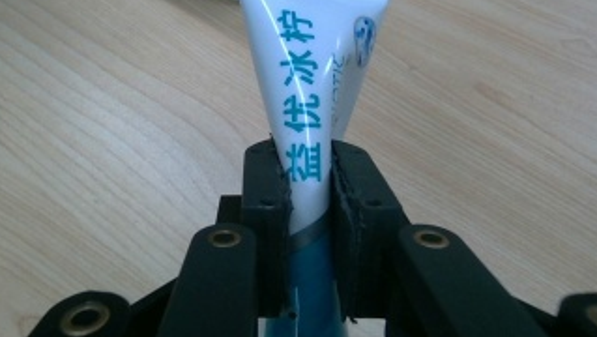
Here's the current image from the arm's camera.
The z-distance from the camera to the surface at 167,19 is 233 mm.
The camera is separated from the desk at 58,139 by 202 mm.
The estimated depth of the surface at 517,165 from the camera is 214 mm.
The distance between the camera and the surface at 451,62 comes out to 234 mm.
